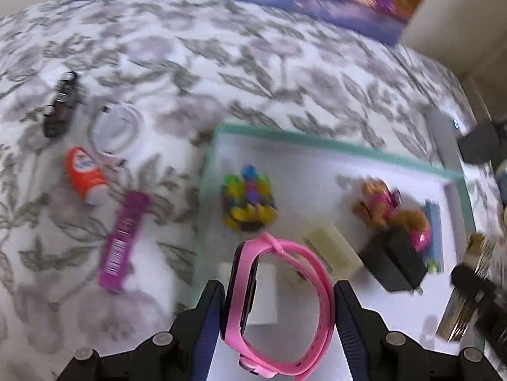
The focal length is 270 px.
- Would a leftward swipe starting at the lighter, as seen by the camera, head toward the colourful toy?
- yes
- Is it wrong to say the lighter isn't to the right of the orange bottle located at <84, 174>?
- yes
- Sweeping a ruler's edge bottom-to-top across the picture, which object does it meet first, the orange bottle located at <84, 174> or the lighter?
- the lighter
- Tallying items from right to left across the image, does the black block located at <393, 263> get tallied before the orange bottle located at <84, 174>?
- yes
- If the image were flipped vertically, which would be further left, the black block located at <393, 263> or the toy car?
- the toy car
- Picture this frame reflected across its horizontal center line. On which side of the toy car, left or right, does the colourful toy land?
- right
